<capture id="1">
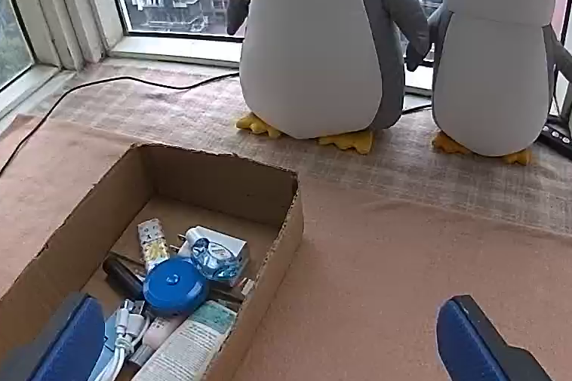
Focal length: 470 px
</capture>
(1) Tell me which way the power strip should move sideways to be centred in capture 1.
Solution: left
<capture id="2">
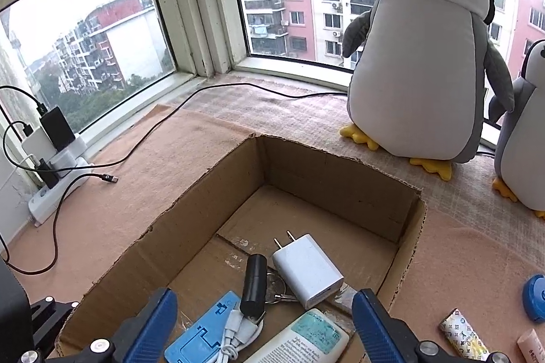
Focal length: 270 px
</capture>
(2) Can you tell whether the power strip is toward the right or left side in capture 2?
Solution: left
